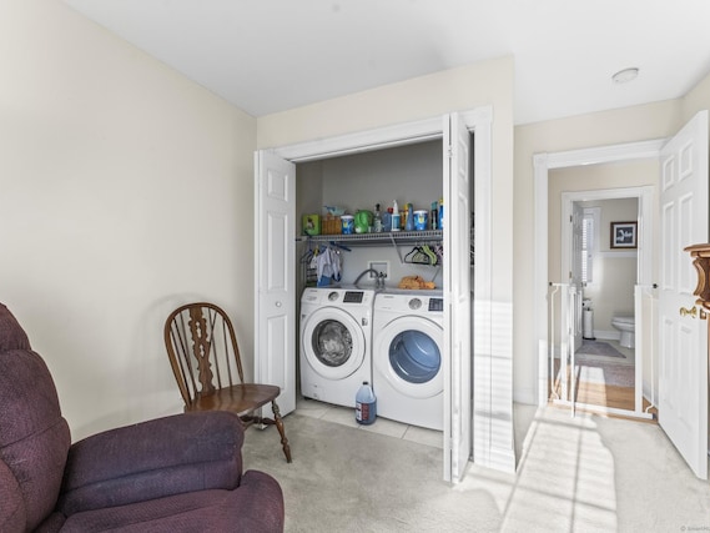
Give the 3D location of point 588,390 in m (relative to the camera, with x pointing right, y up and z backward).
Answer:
(2.12, -1.12, -3.21)

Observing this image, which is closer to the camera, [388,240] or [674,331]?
[674,331]

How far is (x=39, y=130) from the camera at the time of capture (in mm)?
1505

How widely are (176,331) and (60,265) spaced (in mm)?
714

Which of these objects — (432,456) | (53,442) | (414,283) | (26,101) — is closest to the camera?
(53,442)

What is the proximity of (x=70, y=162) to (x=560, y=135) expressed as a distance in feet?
10.9

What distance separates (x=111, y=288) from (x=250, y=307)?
1.04m

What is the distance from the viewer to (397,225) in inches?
116

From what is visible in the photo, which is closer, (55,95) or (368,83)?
(55,95)

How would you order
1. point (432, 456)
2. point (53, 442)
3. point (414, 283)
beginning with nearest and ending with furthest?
point (53, 442) → point (432, 456) → point (414, 283)

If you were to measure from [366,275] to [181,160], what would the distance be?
189 centimetres

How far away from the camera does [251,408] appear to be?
71.7 inches

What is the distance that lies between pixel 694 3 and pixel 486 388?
2107 millimetres

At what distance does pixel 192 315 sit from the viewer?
211 centimetres

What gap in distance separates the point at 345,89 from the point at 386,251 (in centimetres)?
147

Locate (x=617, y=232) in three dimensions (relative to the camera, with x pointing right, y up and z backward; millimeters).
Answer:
(3809, 488, -5159)

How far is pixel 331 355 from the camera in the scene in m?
2.84

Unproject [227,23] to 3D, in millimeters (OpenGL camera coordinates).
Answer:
(-635, 1211, -1720)

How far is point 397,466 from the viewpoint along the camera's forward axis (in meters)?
2.02

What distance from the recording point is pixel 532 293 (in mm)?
2958

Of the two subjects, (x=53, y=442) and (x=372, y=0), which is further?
(x=372, y=0)

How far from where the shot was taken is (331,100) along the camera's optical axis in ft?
8.21

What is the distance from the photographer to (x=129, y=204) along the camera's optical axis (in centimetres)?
186
